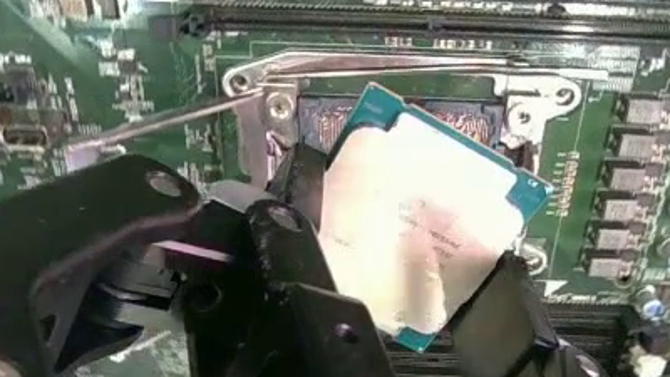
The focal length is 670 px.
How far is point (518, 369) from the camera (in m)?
0.129
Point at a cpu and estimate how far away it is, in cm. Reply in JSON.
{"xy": [434, 227], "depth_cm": 14.3}
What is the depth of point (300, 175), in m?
0.134
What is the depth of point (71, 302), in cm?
8.9
